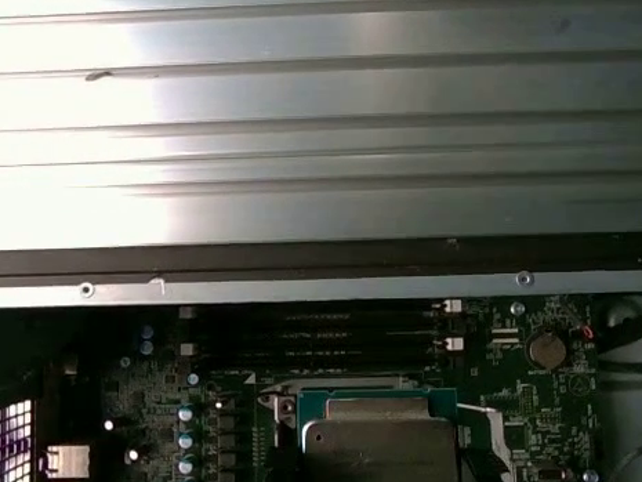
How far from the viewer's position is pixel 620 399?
317 mm

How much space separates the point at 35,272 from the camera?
0.177m

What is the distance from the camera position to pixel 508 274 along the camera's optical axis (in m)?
0.167

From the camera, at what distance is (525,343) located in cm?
30.9

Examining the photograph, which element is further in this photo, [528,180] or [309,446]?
[528,180]

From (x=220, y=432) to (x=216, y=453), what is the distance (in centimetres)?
1.3

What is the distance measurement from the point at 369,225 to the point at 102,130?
0.607 ft

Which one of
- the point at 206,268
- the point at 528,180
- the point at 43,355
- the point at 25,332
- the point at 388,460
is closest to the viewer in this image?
the point at 388,460

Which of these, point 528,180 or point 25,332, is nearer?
point 25,332

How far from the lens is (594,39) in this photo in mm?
345

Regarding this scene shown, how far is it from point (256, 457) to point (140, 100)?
23.6 cm

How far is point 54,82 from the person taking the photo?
0.366m

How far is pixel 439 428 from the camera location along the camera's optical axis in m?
0.140

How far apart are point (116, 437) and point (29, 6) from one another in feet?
0.951

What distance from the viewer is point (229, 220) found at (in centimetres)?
35.2

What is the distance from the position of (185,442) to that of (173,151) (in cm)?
17.9

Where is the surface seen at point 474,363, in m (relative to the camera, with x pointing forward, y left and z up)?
(0.310, -0.088, -0.070)

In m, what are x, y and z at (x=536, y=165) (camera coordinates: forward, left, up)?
(0.341, -0.137, 0.048)

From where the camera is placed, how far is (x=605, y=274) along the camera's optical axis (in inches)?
6.50

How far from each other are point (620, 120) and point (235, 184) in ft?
0.819

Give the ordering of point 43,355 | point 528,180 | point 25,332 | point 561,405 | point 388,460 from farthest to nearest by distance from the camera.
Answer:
1. point 528,180
2. point 561,405
3. point 43,355
4. point 25,332
5. point 388,460

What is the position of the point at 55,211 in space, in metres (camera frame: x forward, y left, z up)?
(0.361, 0.173, 0.019)

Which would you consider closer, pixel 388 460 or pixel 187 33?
pixel 388 460
